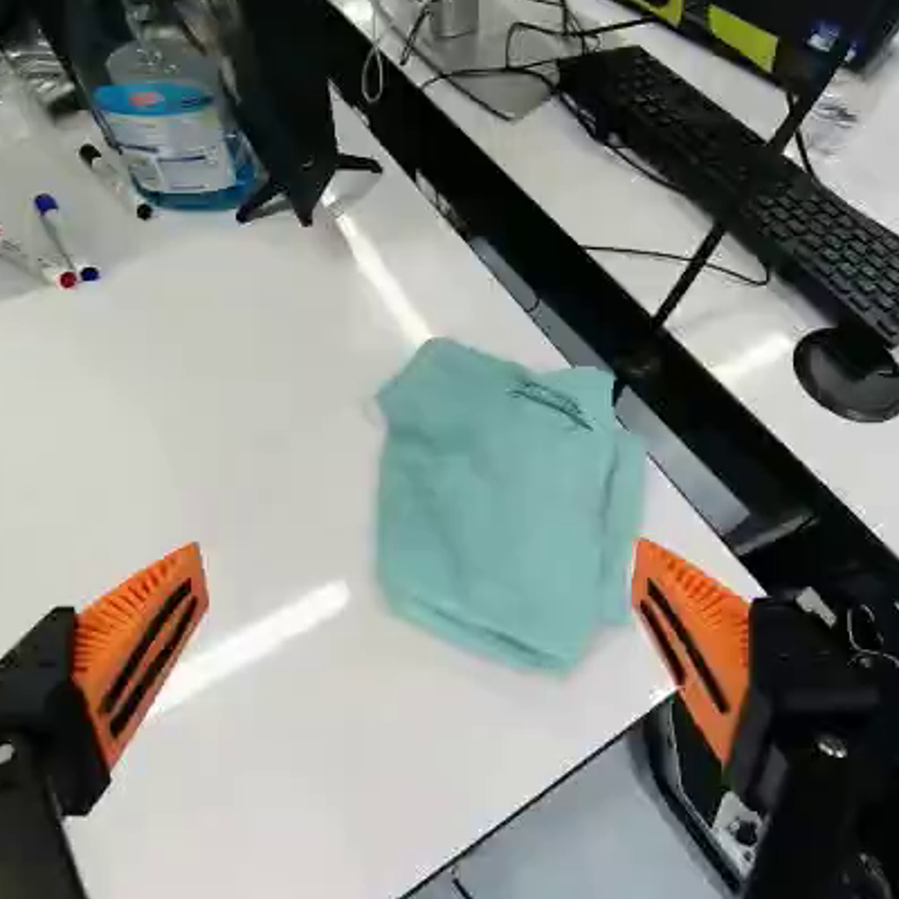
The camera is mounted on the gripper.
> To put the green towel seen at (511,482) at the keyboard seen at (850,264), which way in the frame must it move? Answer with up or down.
up
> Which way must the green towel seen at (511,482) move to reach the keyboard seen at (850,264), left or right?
right
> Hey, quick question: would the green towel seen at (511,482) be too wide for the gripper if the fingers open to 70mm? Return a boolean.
true
